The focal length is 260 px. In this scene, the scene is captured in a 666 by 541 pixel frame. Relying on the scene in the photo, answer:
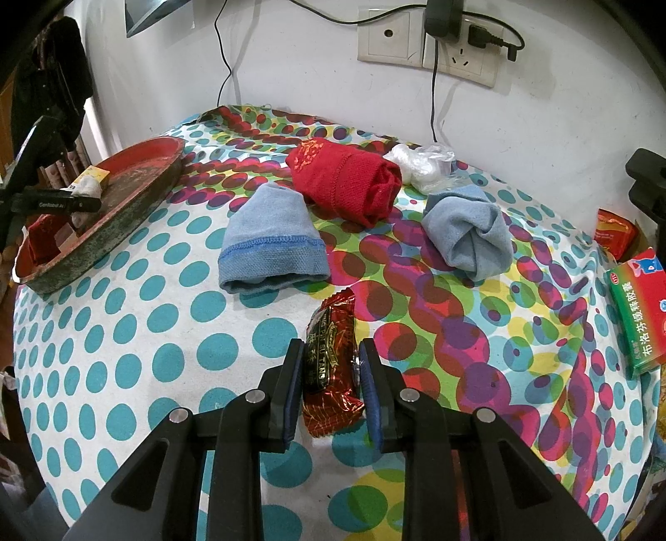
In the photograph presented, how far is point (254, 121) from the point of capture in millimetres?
351

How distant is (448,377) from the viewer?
0.389ft

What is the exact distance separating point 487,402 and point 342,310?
0.094 metres

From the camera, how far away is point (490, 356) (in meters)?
0.124

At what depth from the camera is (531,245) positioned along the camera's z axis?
0.184 m

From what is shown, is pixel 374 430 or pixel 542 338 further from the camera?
pixel 542 338

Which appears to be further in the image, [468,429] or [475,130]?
[475,130]

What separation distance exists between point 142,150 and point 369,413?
51.1 centimetres

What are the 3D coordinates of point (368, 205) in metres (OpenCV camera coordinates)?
(0.024, -0.052, 0.166)

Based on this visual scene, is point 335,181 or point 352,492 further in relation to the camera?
point 335,181

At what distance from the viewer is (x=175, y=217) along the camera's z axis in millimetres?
212

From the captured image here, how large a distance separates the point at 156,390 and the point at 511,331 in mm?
218

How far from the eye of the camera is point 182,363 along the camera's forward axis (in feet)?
0.402

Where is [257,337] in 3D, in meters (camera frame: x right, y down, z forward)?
(-0.041, 0.030, 0.135)

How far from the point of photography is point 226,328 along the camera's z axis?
0.454 ft

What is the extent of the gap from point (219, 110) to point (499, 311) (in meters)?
0.494

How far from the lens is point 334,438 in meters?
0.101

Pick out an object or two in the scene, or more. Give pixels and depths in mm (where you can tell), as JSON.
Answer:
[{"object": "dotted tablecloth", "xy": [166, 333], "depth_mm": 134}, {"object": "red tray", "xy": [125, 216], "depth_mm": 181}, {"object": "red rolled sock", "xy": [345, 183], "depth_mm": 168}, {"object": "clear plastic bag", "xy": [420, 164]}, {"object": "dark red candy packet", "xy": [331, 366], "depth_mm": 103}]
